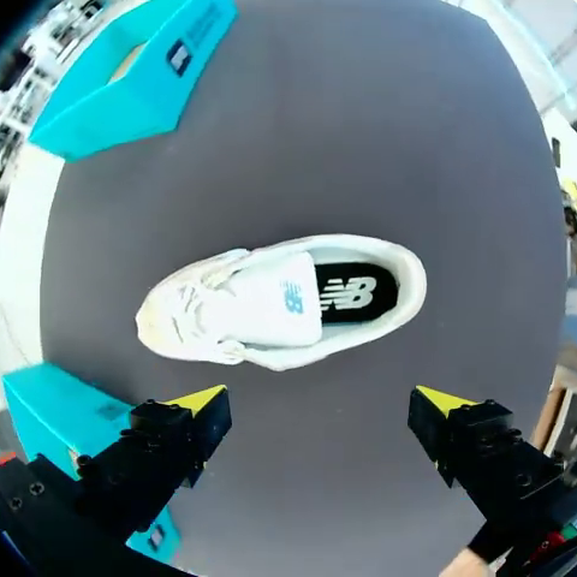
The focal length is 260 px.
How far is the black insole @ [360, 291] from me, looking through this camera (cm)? 23.0 cm.
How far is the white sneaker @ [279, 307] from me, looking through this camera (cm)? 18.0 cm.
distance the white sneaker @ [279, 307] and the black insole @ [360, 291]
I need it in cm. 8.3 cm.
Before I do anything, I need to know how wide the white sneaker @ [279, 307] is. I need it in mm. 87 mm.
